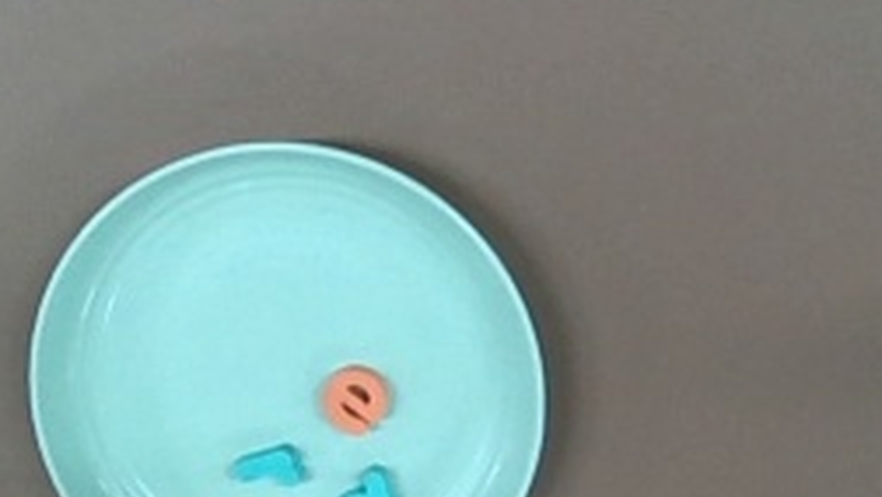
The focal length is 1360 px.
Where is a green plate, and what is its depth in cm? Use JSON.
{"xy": [257, 271], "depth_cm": 52.7}
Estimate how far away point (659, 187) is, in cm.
51.0
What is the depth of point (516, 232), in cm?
51.9
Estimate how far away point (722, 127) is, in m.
0.50
